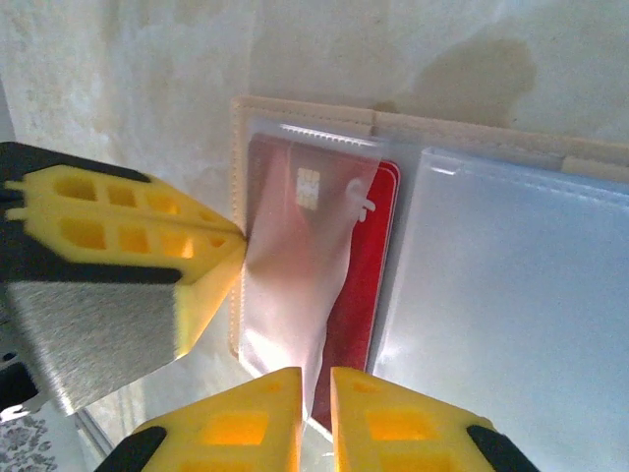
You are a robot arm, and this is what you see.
<question>Could you estimate how far pixel (179, 166) is from the camera? Use inches. A rough figure will do. Digits only.</question>
<answer>7</answer>
<question>Using depth, how far is pixel (188, 131) from pixel (519, 263)? Use inches. A rough figure will do. Digits only.</question>
<answer>5</answer>
<question>Please report the distance between the lens and pixel (188, 131). Use inches. A rough figure will do. Digits only.</question>
<answer>7</answer>
<question>Tell me if pixel (299, 41) is nearer to the camera than 2 inches.</question>
<answer>no</answer>
<question>Tell me the distance from the camera to pixel (567, 160). Use inches. A rough figure will do. Digits only.</question>
<answer>3</answer>
<question>distance from camera to pixel (294, 182)? Use inches. A rough figure will do. Digits only.</question>
<answer>5</answer>
<question>How far from pixel (179, 166) is pixel (299, 41)? Use inches. A rough figure will do. Digits only.</question>
<answer>4</answer>
<question>camera to pixel (324, 265) longer than camera to pixel (519, 263)?</question>
<answer>yes</answer>
